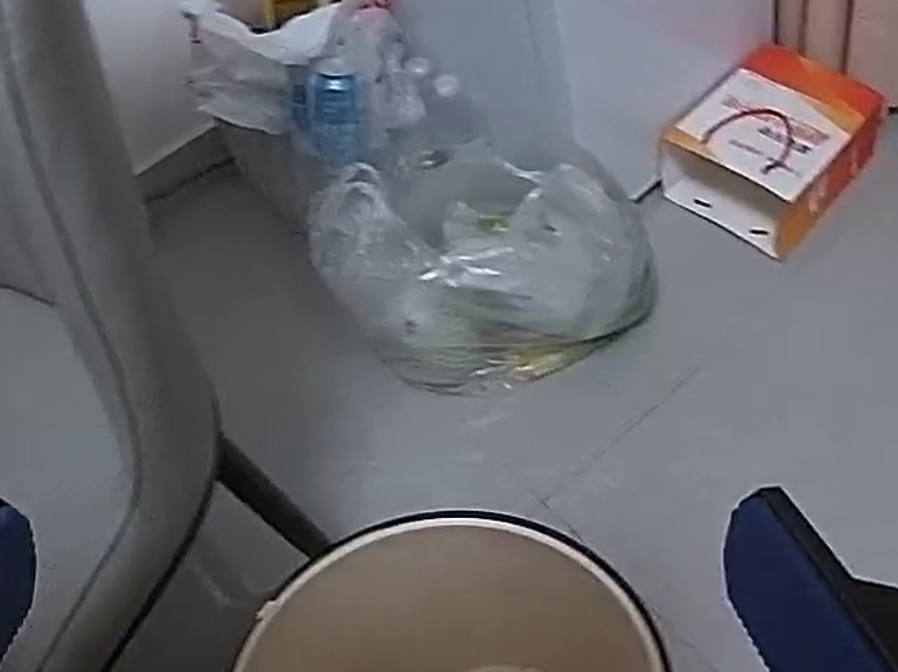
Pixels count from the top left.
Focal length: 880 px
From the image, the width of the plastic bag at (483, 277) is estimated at 13.9 inches.
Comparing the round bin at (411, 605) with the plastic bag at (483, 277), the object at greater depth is the plastic bag.
